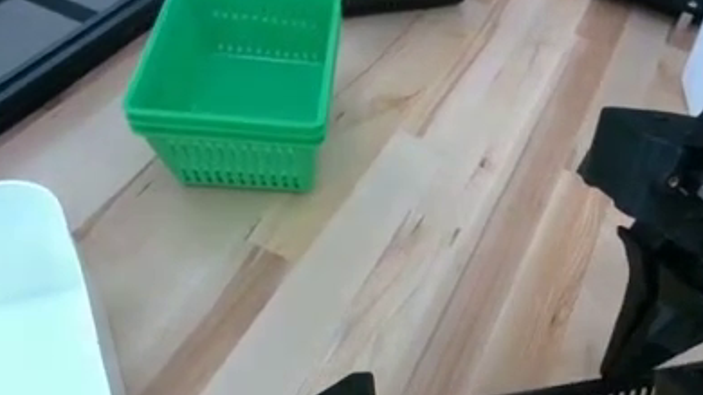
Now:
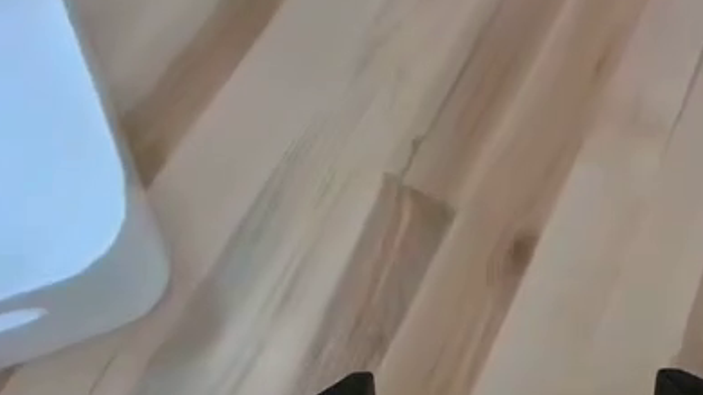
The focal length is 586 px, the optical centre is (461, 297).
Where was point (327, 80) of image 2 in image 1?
[313, 352]
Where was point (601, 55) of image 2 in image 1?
[554, 309]
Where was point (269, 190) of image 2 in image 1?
out of view
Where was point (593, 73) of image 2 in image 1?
[549, 325]
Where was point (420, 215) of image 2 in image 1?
out of view
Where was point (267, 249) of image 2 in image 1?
out of view
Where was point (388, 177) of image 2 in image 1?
out of view
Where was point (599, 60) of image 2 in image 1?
[553, 314]
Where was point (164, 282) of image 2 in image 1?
out of view
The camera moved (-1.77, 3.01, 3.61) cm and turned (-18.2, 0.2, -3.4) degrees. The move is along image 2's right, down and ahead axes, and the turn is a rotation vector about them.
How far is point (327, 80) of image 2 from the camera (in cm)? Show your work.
In image 1: (313, 352)
Lens distortion: small
With the camera's turn undone = (313, 352) rotated by (18.2, -0.2, 3.4) degrees = (310, 154)
Disparity in y = 154 - 80 = 74 px
Pixels from centre = 154 - 297 = -143 px
Depth = (focal length * move down - pixels from centre * move ahead) / disparity = (586 * 3.01 - (-143) * 3.61) / 74 = (1763.86 - (-516.23)) / 74 = 2280.09 / 74 = 30.8 cm
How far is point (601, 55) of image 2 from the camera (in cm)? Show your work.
In image 1: (554, 309)
Lens distortion: small
With the camera's turn undone = (554, 309) rotated by (18.2, -0.2, 3.4) degrees = (561, 124)
Disparity in y = 124 - 55 = 69 px
Pixels from centre = 124 - 297 = -173 px
Depth = (focal length * move down - pixels from centre * move ahead) / disparity = (586 * 3.01 - (-173) * 3.61) / 69 = (1763.86 - (-624.53)) / 69 = 2388.39 / 69 = 34.6 cm
